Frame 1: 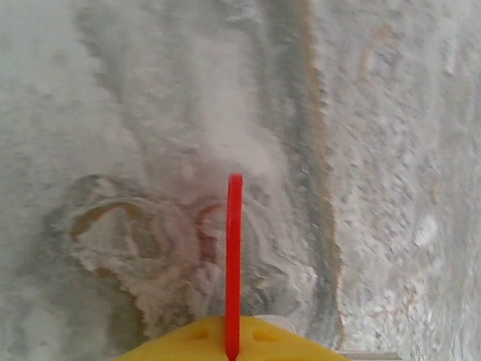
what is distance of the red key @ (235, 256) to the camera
6.4 cm.
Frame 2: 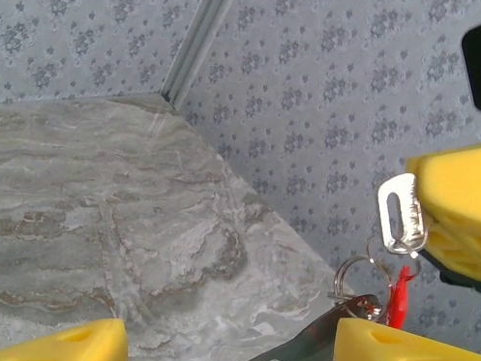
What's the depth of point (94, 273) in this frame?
44.6 cm.
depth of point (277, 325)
53.2 cm.
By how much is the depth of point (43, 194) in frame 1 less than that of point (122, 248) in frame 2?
42.1 cm.
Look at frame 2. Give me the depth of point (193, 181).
67.6 cm.
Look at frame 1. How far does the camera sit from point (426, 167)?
11.8 cm.
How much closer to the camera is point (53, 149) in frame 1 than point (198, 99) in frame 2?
80.7 cm.
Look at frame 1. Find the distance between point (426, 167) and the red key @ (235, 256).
8.1 cm.
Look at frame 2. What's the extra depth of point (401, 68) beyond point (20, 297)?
25.2 cm.
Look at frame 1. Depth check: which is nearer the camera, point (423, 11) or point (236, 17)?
Point (236, 17).
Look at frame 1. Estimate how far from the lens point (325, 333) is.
11.9 cm.
